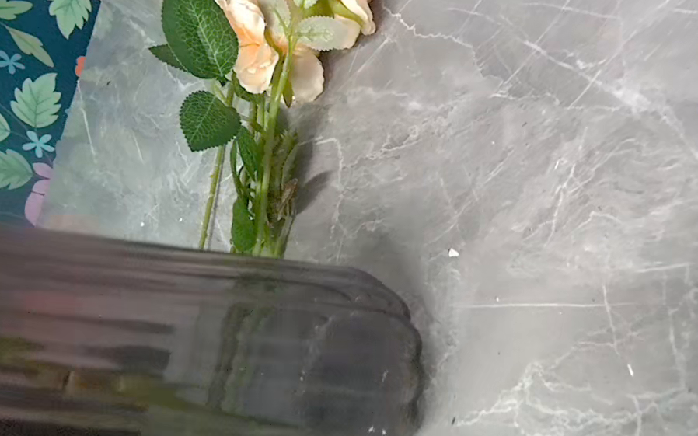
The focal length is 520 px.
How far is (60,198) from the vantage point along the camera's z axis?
741mm

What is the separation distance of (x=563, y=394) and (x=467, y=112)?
141mm

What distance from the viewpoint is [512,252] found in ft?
0.711

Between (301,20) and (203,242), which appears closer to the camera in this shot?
(301,20)

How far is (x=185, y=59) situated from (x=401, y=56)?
0.121 metres

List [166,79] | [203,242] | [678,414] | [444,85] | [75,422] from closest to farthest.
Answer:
1. [678,414]
2. [75,422]
3. [444,85]
4. [203,242]
5. [166,79]

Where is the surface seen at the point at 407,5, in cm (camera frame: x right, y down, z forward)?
(3.8, -12.1, 32.7)

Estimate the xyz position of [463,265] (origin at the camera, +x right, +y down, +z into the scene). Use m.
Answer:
(0.053, 0.020, 0.236)

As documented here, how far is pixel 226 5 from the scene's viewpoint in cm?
34.8

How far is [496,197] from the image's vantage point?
232 millimetres

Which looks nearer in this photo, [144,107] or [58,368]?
[58,368]

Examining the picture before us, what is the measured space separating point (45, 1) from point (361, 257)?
0.791 m

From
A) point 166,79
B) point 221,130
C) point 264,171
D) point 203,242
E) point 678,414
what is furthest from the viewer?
point 166,79

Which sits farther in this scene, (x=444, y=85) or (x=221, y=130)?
(x=221, y=130)

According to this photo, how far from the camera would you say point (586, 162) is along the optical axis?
0.200 m

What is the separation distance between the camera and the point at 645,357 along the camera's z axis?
6.31 inches

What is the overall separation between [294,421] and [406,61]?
0.201m

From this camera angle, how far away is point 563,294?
0.192 m

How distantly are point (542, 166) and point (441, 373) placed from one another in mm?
97

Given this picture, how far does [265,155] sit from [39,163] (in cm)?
61.5

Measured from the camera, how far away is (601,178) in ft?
0.633

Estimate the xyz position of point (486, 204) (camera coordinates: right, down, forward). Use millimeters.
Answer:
(64, -6, 236)

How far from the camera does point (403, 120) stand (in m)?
0.299
